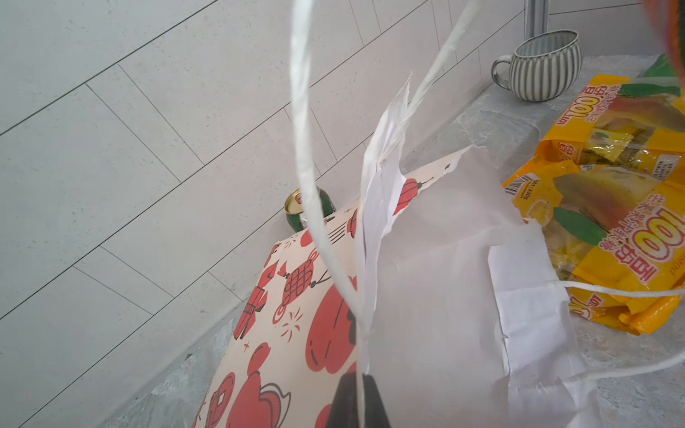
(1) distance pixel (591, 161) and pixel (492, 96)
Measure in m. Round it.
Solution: Roughly 0.29 meters.
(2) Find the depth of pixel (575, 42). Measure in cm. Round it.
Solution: I'd say 44 centimeters.
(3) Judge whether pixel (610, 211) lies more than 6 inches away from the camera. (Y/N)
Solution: Y
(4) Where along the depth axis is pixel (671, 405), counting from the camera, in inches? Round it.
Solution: Around 8 inches.
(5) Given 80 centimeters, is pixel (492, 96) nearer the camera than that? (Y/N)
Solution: Y
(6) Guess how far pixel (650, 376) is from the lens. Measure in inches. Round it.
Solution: Depth: 8 inches.
